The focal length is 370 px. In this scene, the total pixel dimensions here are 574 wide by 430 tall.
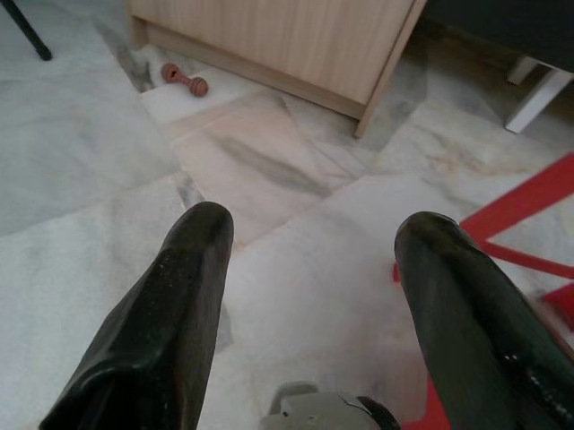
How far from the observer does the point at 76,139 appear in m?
0.691

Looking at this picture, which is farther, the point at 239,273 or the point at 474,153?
the point at 474,153

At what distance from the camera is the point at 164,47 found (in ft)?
2.823

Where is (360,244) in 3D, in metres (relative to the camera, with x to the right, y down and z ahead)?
(0.130, 0.057, 0.668)

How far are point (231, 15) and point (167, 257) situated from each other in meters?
0.739

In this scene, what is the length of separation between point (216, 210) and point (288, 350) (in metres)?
0.487

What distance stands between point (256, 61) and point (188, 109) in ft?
0.570

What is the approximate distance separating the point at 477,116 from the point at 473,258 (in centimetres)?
101.5

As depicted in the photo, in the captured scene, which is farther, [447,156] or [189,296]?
[447,156]

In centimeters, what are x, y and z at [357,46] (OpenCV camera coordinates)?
(12.2, -30.1, 65.6)

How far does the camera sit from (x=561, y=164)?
36.8 centimetres

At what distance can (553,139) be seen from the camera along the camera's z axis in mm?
952

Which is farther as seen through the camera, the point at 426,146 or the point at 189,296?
the point at 426,146

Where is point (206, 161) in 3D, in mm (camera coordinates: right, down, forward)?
(-160, -99, 708)

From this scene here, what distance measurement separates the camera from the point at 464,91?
994 millimetres

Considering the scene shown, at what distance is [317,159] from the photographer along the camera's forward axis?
76.4 centimetres

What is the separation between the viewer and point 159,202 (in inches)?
25.14

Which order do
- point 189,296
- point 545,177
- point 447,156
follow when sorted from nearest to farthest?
1. point 189,296
2. point 545,177
3. point 447,156

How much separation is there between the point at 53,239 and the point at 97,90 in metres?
0.359

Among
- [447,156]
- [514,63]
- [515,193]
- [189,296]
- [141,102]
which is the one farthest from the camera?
[514,63]

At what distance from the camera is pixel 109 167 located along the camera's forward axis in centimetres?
66.4

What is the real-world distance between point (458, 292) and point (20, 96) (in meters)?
0.922

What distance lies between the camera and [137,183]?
65.3 centimetres
